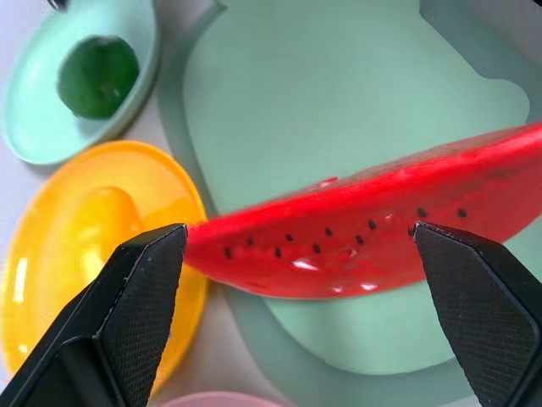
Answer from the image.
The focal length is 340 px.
Q: distance between the mint green plate seen at (x=38, y=144) and the small green round fruit seen at (x=98, y=74)? Measure in cm. Roughly is fine. Just the number. 10
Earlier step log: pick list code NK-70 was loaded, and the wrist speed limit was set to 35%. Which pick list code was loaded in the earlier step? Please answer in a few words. NK-70
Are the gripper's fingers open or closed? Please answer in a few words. Open, with the fingers apart
i need the depth for the mint green plate seen at (x=38, y=144)
Measure in cm. Roughly is fine. Just the number. 30
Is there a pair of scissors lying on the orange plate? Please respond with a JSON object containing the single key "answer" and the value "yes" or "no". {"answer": "no"}
Let me know whether the spot at pixel (x=411, y=128) is farther from the camera than 50 cm. (Y/N) N.
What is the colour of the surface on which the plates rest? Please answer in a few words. A pale grey or whitish surface
Depth comparison between the spot at pixel (x=227, y=223) and the small green round fruit seen at (x=98, y=74): which is farther? small green round fruit seen at (x=98, y=74)
